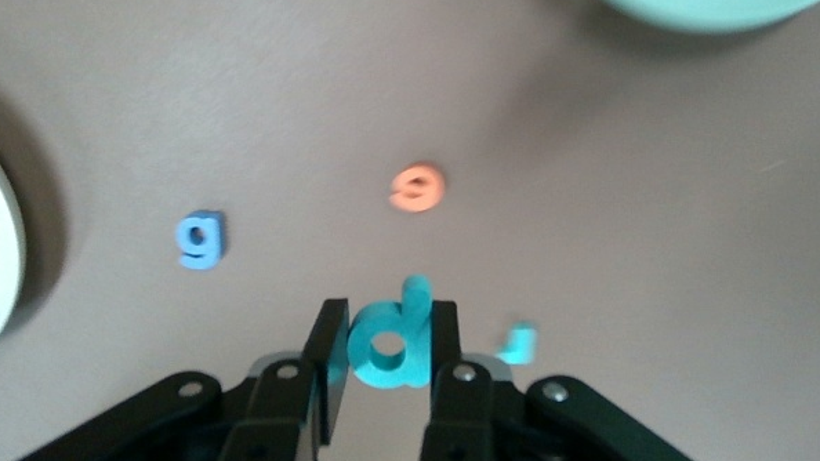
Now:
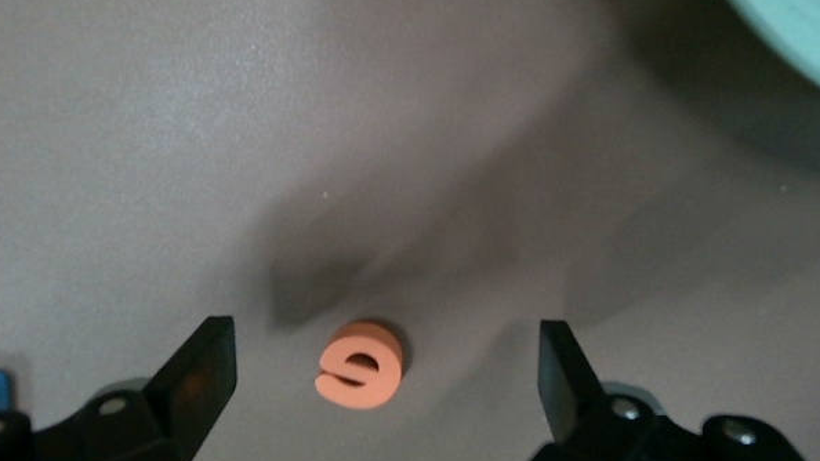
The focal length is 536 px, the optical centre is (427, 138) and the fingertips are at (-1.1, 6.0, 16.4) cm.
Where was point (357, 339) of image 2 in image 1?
[414, 171]
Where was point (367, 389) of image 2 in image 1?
[422, 199]
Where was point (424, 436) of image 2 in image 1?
[458, 227]
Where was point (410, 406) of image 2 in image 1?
[449, 209]
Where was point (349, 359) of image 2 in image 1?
[410, 182]
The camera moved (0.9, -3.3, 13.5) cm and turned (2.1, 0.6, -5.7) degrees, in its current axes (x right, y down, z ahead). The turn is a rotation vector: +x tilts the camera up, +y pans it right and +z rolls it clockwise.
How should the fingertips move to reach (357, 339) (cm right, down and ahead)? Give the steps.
Match in image 1: (414, 171)
Lens distortion: small
Corrected for the turn = (414, 171) rotated by (-2.1, -0.6, 5.7) degrees = (404, 189)
Disparity in y = 189 - 339 = -150 px
Pixels from centre = 189 - 138 = 51 px
Depth = (focal length × move down - pixels from centre × move ahead) / disparity = (536 × (-3.3) - 51 × 13.5) / (-150) = (-1768.8 - 688.5) / (-150) = -2457.3 / (-150) = 16.4 cm
Right of the camera = (x - centre x) × depth / focal length = (357 - 427) × 16.4 / 536 = -2.1 cm
Down from the camera = (y - centre y) × depth / focal length = (339 - 138) × 16.4 / 536 = 6.1 cm
Offset = (right, down, depth) - fingertips = (-2.1, 6.1, 16.4) - (-1.1, 6.0, 16.4) = (-1.0, 0.1, 0.0) cm
Would closing now pinch that exact spot? yes
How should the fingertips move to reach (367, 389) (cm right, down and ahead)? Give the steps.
Match in image 1: (422, 199)
Lens distortion: small
Corrected for the turn = (422, 199) rotated by (-2.1, -0.6, 5.7) degrees = (409, 218)
Disparity in y = 218 - 389 = -171 px
Pixels from centre = 218 - 138 = 80 px
Depth = (focal length × move down - pixels from centre × move ahead) / disparity = (536 × (-3.3) - 80 × 13.5) / (-171) = (-1768.8 - 1080) / (-171) = -2848.8 / (-171) = 16.7 cm
Right of the camera = (x - centre x) × depth / focal length = (367 - 427) × 16.7 / 536 = -1.9 cm
Down from the camera = (y - centre y) × depth / focal length = (389 - 138) × 16.7 / 536 = 7.8 cm
Offset = (right, down, depth) - fingertips = (-1.9, 7.8, 16.7) - (-1.1, 6.0, 16.4) = (-0.8, 1.8, 0.3) cm
Would closing now pinch that exact spot? no
